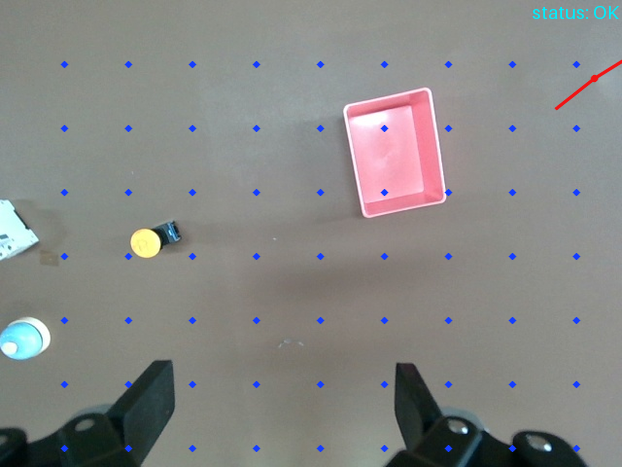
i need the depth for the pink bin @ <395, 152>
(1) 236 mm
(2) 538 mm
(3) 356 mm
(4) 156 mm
2
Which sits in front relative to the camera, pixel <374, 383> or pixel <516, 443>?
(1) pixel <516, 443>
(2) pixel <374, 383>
1
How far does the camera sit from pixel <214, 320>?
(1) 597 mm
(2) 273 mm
1
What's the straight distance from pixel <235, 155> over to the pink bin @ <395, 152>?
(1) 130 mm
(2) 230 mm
2
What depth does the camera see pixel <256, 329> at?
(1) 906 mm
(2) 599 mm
2
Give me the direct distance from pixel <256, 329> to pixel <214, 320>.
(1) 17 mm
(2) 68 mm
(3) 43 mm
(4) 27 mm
2
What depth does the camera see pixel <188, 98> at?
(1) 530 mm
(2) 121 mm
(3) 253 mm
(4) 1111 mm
1
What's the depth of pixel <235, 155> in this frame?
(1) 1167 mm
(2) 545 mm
2
